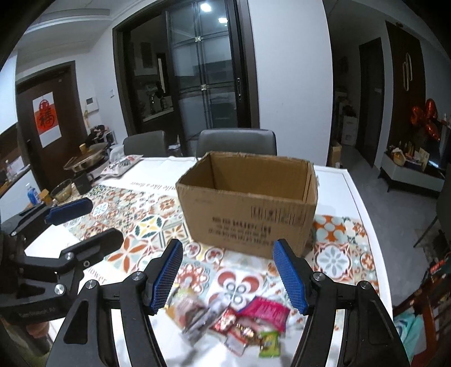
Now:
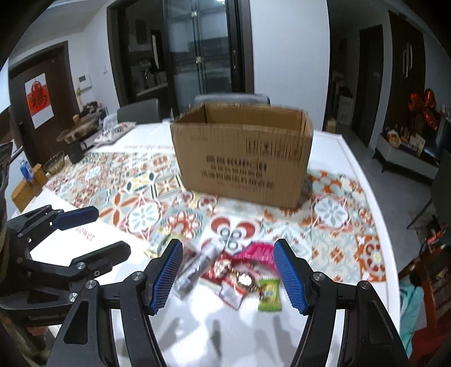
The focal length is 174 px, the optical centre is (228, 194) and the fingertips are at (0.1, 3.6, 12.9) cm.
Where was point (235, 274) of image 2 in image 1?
[239, 328]
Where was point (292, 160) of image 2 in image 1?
[295, 225]
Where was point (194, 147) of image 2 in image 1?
[199, 208]
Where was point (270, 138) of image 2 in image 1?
[275, 206]
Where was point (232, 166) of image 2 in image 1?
[238, 228]
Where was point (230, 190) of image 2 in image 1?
[236, 245]
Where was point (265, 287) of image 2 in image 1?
[265, 338]
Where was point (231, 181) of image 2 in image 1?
[236, 239]
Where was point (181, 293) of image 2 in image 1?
[191, 341]
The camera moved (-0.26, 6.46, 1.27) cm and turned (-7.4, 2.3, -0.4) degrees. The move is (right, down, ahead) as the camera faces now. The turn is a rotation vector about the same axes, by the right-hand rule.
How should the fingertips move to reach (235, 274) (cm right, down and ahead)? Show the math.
Match in image 1: (239, 328)
Lens distortion: too large to triangulate
Depth by eye ≈ 21.6 cm
Right of the camera ≈ 1.0 cm
Down from the camera ≈ 10.7 cm
From the fingertips = (right, down, depth) - fingertips = (1.0, 10.7, 21.6) - (0.1, 3.6, 12.9) = (0.9, 7.1, 8.7) cm
If I closed now, would that point be between the fingertips? no
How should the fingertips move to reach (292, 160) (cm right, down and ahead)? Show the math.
Match in image 1: (295, 225)
Lens distortion: too large to triangulate
Depth by eye ≈ 23.9 cm
Right of the camera ≈ 9.4 cm
Down from the camera ≈ -5.0 cm
From the fingertips = (right, down, depth) - fingertips = (9.4, -5.0, 23.9) - (0.1, 3.6, 12.9) = (9.3, -8.6, 11.0) cm
If I closed now, would that point be between the fingertips? no
